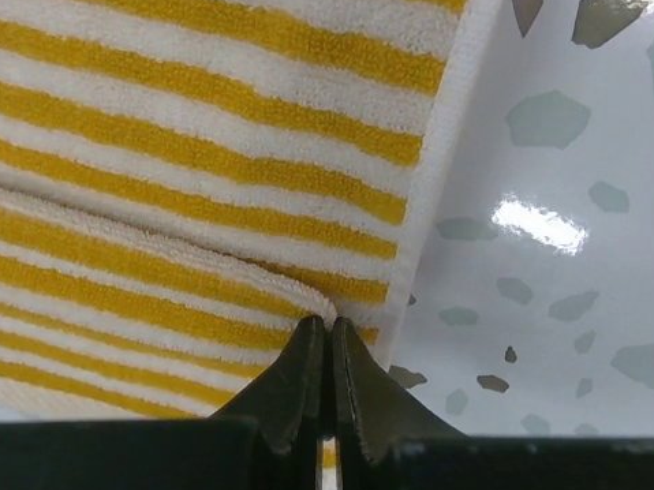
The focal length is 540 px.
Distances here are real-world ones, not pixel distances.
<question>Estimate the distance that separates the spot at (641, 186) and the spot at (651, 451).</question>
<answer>Around 12.5 cm.</answer>
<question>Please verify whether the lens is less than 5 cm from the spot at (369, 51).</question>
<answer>No.</answer>
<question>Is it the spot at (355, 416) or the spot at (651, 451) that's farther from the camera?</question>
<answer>The spot at (355, 416).</answer>
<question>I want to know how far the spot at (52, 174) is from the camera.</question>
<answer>Around 15.7 cm.</answer>
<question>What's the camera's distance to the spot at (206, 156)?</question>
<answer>Around 14.6 cm.</answer>
